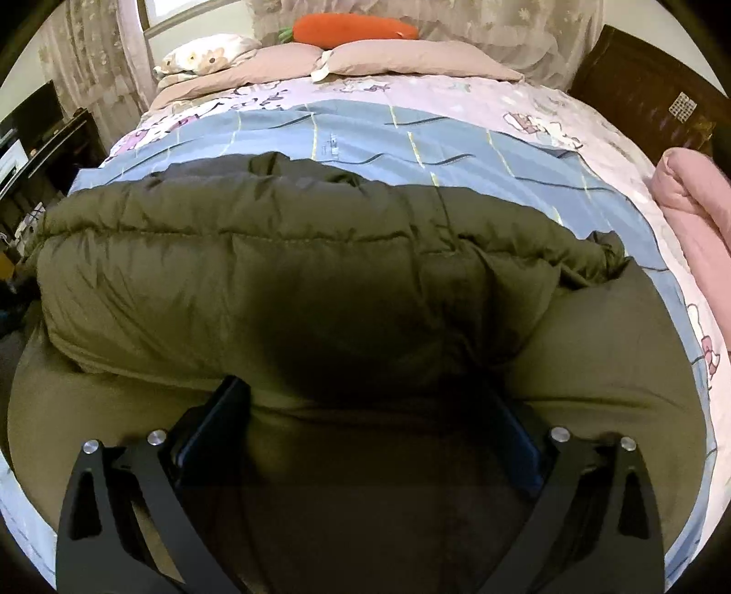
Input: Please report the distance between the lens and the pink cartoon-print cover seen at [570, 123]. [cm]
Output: about 51.3 cm
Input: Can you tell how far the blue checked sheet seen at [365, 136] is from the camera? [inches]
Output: about 14.5 in
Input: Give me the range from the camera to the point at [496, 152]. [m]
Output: about 0.351 m
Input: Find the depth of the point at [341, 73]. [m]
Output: about 0.599 m
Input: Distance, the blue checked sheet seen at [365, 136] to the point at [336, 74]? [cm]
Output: about 47.5 cm
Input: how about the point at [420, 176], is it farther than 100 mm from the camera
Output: yes
